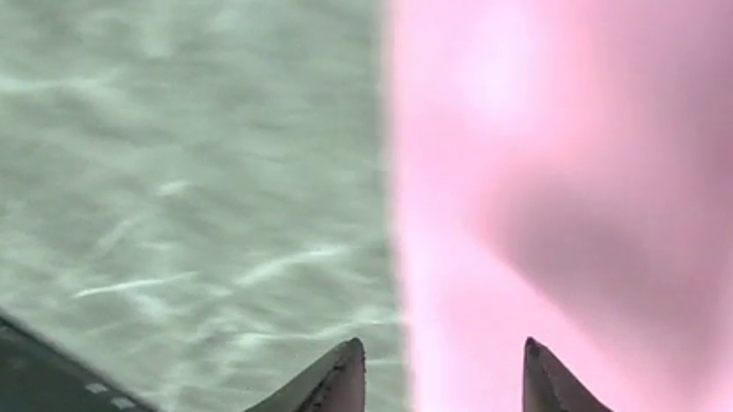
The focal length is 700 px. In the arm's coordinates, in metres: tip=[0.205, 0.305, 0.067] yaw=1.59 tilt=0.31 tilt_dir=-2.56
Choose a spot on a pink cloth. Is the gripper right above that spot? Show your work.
Pink cloth: pixel (703, 122)
Spot straight below the gripper: (480, 230)
Offset right in the picture ≈ 0.054 m
Offset up in the picture ≈ 0.036 m
Picture right, in the arm's axes = (cos(yaw), sin(yaw)) = (cos(1.59), sin(1.59)) = (-0.019, 1.000)
Picture up, in the arm's axes = (-sin(yaw), cos(yaw)) = (-1.000, -0.019)
Move = offset right × picture right + offset up × picture up = 0.054 × (-0.019, 1.000) + 0.036 × (-1.000, -0.019) = (-0.037, 0.053) m
Target = tip + move = (0.205, 0.305) + (-0.037, 0.053) = (0.168, 0.358) m
Distance to move = √((-0.037)² + 0.053²) = 0.065 m
Lined up (within 0.02 m)? 0.065 ≥ 0.02, so no
